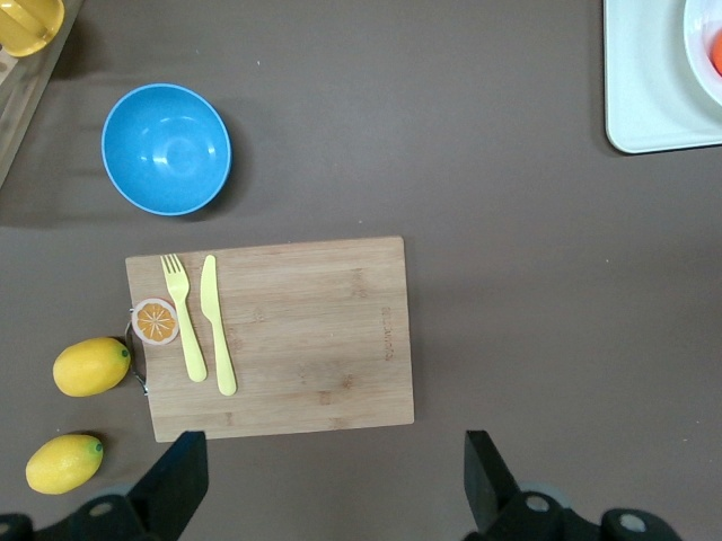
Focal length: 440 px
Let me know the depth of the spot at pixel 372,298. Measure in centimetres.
around 52.4 centimetres
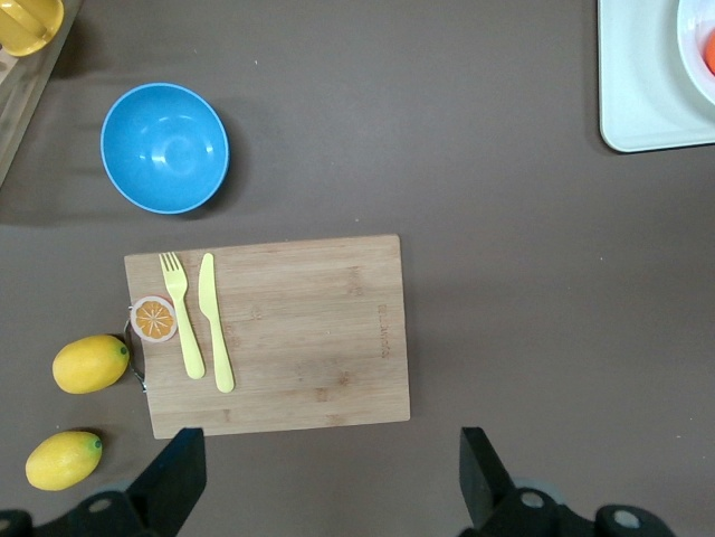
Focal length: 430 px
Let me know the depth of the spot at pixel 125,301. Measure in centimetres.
around 53.5 centimetres
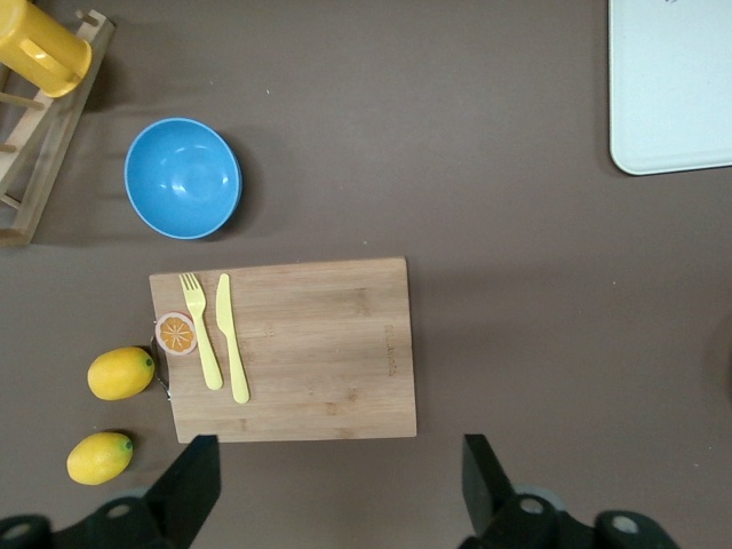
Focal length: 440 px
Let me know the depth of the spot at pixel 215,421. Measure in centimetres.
around 59.9 centimetres
